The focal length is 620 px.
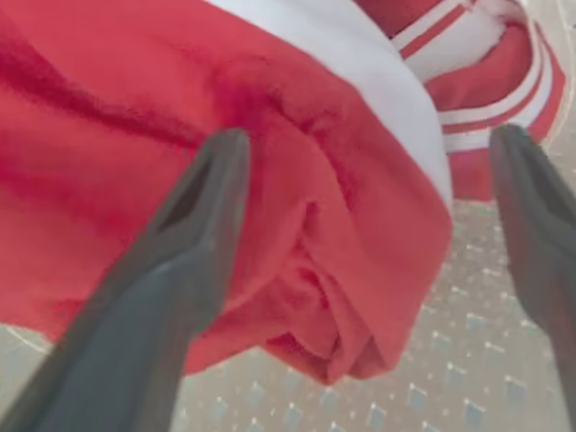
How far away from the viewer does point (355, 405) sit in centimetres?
19.9

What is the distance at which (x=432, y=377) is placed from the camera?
0.632 feet

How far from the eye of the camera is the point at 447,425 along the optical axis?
176 millimetres

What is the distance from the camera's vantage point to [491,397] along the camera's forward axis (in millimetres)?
175
